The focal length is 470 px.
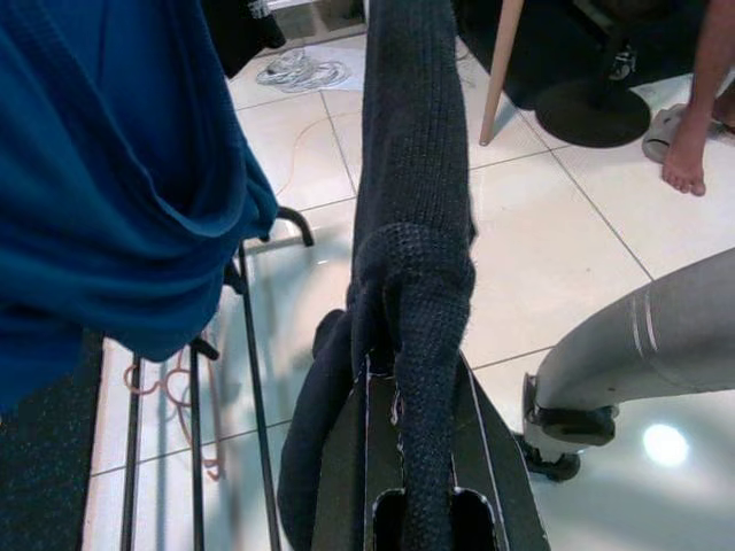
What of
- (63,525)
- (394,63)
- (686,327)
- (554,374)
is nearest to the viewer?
(394,63)

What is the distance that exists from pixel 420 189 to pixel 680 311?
0.346m

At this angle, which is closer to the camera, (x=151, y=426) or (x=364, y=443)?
(x=364, y=443)

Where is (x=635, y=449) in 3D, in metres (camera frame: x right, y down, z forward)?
(0.444, 0.292, 0.771)

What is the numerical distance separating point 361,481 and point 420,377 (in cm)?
1.7

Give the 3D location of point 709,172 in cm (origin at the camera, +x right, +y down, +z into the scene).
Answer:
(80.7, -24.4, 109.6)

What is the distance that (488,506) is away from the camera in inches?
2.48

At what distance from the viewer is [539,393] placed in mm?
536

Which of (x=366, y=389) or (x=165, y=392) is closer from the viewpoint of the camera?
(x=366, y=389)

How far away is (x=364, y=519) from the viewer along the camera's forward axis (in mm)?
61

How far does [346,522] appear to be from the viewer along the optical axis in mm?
63

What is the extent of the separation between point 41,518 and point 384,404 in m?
0.999

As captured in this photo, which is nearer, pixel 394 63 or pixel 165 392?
pixel 394 63

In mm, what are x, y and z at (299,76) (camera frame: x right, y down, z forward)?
(-232, -648, 1503)

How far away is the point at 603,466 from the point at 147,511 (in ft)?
2.536

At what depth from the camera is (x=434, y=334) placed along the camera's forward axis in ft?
0.234

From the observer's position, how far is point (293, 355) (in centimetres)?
94.8

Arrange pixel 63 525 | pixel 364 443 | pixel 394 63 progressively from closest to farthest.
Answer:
pixel 364 443 < pixel 394 63 < pixel 63 525

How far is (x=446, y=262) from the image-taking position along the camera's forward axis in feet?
0.244

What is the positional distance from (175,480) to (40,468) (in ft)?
0.852

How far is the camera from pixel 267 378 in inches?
36.14

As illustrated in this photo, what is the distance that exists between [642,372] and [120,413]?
2.937 ft

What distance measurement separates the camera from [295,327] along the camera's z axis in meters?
0.986
